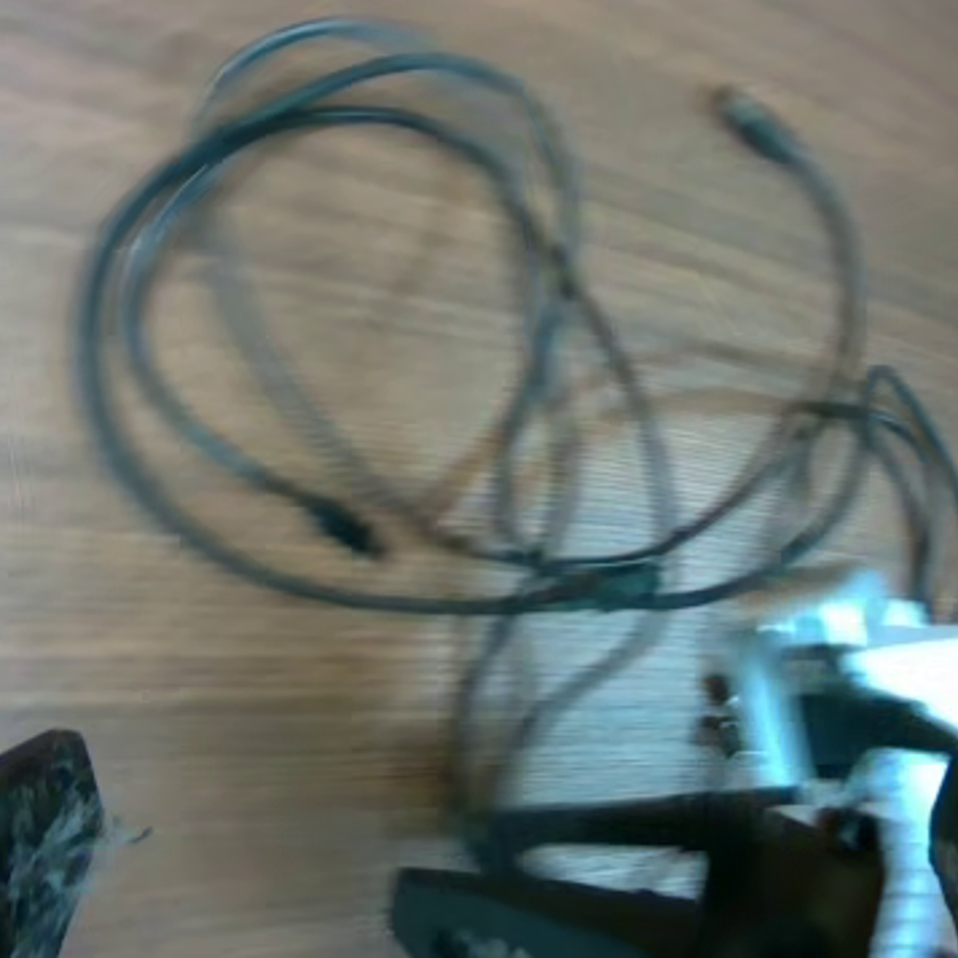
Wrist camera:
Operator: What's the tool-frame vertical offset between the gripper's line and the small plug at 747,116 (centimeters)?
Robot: 5.2 cm up
